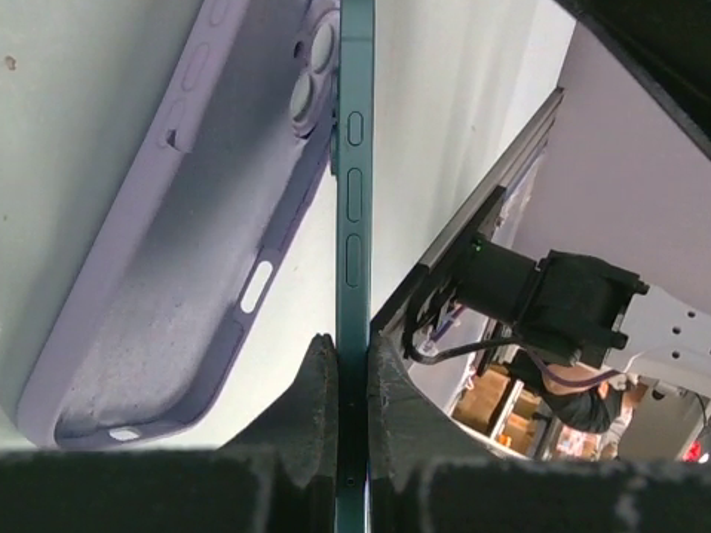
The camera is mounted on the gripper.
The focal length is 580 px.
**Question:** Tell me the distance from the viewpoint to the lavender phone case @ (181,257). Say it as you would aloud.
**Answer:** Sixteen centimetres.

**Question:** For this image, determine the depth of the spot at (434,282). Say it as you would aloud.
**Answer:** Forty-five centimetres.

**Question:** Which is the more faraway one, the spot at (499,216) or the spot at (241,40)?
**Answer:** The spot at (499,216).

**Question:** I'm checking: the spot at (646,324) further than 20 centimetres from the camera? (Y/N)
**Answer:** Y.

